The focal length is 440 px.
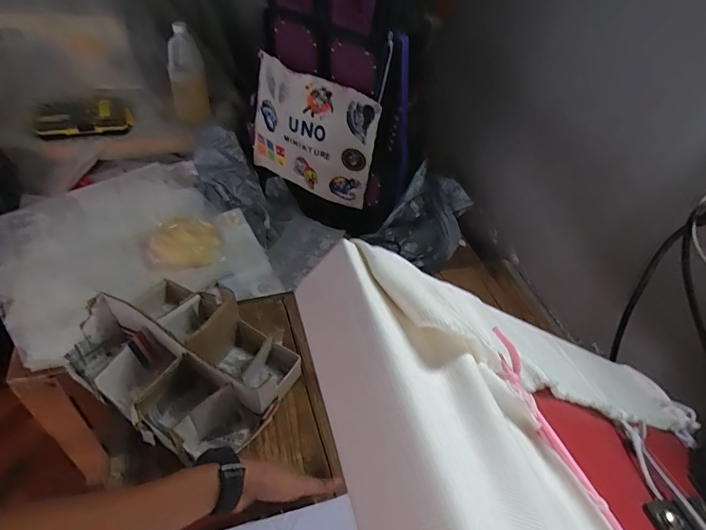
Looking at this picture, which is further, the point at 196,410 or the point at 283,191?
the point at 283,191

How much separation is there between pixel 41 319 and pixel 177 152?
1.620 ft

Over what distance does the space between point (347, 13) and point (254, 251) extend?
52.1cm

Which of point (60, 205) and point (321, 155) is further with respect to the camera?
point (60, 205)

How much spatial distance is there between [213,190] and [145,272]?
10.17 inches

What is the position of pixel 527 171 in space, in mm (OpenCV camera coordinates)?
(463, -248, 1160)

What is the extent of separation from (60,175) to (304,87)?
66.9cm

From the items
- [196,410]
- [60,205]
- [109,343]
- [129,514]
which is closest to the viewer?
[129,514]

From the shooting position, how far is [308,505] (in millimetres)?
485

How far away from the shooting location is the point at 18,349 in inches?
31.09

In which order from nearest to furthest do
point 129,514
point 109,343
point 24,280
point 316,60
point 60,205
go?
point 129,514, point 109,343, point 316,60, point 24,280, point 60,205

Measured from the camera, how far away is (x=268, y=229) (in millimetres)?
1051

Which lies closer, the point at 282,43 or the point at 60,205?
the point at 282,43

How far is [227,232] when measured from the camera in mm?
1059

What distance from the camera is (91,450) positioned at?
0.951 meters

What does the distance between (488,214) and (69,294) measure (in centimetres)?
101.2

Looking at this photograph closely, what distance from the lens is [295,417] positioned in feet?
2.217

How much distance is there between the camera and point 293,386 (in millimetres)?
705

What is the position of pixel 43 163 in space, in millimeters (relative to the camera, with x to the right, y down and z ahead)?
(-735, -240, 1051)

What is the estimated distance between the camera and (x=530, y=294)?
3.164 ft

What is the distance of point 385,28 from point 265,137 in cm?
35.8

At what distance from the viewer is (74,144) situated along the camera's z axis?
1054 mm

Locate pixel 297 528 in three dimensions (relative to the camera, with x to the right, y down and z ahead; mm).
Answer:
(-59, 279, 466)
